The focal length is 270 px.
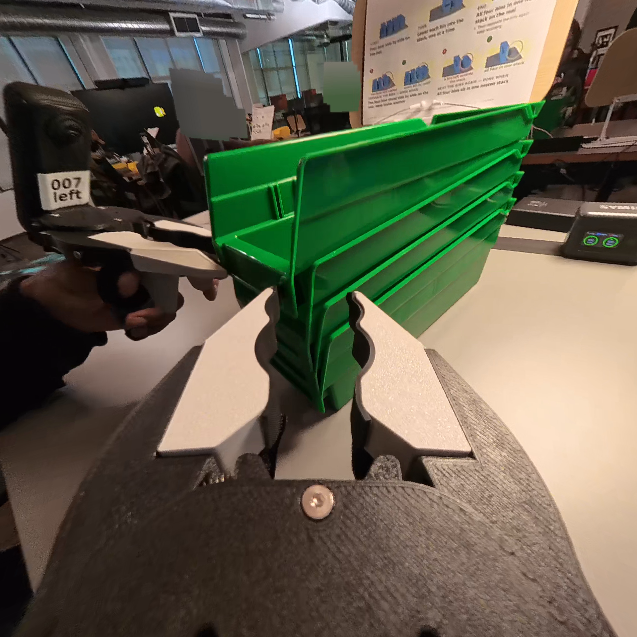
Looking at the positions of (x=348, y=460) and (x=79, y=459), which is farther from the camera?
(x=79, y=459)

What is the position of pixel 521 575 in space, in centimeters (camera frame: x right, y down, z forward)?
(3.2, 4.1, 4.3)

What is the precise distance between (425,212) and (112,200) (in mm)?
4628

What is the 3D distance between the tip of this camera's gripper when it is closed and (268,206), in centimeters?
9.7

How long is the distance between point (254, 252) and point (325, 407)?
0.500 feet

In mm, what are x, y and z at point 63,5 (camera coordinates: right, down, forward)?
(-4008, -4926, 4201)

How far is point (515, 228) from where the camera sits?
450mm

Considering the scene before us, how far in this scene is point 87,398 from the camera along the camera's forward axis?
305mm

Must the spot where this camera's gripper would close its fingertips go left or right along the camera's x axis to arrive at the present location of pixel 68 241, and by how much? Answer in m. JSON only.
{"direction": "left", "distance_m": 0.171}

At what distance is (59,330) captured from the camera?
256 mm

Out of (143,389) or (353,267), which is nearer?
(353,267)

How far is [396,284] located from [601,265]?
33.5cm

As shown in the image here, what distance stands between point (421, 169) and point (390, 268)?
2.42 inches

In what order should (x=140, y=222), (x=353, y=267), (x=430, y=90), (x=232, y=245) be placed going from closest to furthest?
(x=353, y=267) < (x=232, y=245) < (x=140, y=222) < (x=430, y=90)

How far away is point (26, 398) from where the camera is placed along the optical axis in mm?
282

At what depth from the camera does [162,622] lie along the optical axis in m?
0.038

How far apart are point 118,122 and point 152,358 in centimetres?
628.3

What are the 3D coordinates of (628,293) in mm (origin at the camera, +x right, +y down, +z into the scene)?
(341, -28, 294)

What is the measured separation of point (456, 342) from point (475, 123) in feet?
0.623

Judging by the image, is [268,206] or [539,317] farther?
[539,317]

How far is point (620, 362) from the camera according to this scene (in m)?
0.232

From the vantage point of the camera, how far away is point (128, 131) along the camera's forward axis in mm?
4668

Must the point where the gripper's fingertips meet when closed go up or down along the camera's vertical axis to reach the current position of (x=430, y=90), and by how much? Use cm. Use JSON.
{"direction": "up", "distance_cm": 38.0}

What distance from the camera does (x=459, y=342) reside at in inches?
10.97

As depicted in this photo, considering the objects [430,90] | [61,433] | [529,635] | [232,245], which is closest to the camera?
[529,635]

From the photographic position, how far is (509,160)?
0.792ft

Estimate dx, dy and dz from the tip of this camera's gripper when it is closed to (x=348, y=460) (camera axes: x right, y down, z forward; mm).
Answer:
(25, 124, 54)
